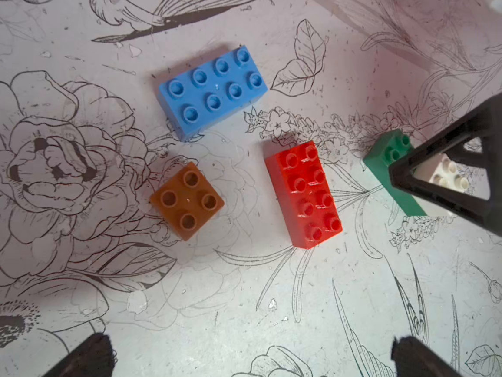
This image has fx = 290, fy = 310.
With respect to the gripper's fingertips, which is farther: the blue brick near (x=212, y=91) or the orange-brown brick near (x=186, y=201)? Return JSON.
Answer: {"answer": "blue brick"}
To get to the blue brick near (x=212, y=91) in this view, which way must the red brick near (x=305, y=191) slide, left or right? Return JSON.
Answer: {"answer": "left"}
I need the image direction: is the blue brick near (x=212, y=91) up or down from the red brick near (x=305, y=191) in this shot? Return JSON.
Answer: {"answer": "up"}
